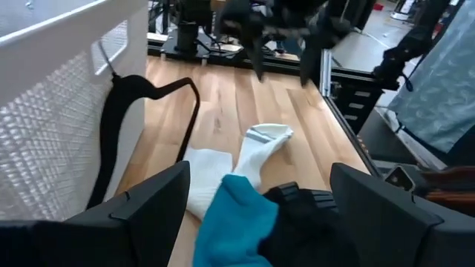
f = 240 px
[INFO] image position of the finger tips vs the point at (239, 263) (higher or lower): higher
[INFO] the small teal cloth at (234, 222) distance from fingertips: 173mm
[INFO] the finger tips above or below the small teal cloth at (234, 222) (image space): above
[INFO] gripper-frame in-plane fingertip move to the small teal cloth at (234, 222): left 16mm, down 124mm
